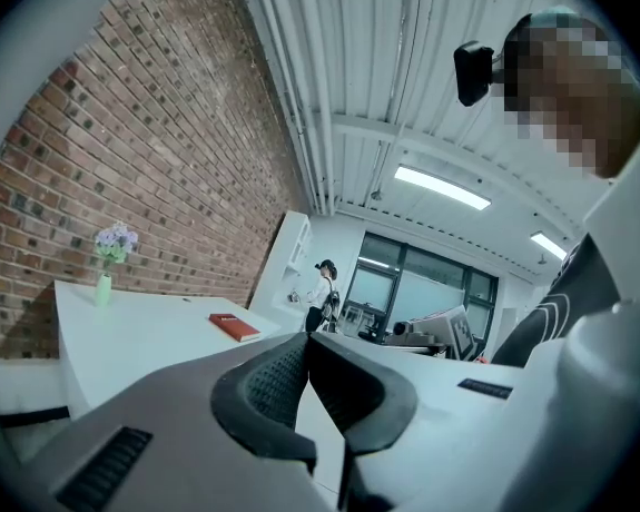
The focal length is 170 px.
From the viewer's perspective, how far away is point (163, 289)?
0.799m

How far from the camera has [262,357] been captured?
0.071 m

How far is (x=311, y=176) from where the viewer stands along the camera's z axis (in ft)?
7.687

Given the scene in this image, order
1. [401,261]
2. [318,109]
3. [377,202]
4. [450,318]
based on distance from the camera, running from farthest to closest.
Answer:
[401,261]
[377,202]
[318,109]
[450,318]

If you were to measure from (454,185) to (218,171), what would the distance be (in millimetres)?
2309

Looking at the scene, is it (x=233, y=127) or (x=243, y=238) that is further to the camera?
(x=243, y=238)

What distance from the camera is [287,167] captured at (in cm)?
191.1

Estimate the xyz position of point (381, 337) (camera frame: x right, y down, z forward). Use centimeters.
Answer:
(126.7, 167.6, 318.9)

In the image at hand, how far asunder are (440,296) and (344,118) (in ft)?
12.405

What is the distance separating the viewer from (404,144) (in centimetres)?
151.9

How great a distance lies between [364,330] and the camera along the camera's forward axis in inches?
130.17

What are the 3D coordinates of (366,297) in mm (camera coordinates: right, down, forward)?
(985, 878, 3444)

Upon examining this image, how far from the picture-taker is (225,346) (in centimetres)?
65.2

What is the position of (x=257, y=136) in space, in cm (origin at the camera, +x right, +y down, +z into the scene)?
(-52.2, -103.1, 119.3)

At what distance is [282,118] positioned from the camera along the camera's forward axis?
140.6 cm

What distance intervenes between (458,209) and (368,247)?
1886 millimetres

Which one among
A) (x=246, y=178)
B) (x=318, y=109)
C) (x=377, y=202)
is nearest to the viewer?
(x=246, y=178)

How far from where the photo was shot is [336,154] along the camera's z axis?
225.8 cm

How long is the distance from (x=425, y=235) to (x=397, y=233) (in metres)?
0.598

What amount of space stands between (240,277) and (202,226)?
0.829 metres

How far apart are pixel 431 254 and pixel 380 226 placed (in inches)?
54.56

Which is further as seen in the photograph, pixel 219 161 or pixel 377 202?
pixel 377 202

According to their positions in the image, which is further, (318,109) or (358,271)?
(358,271)
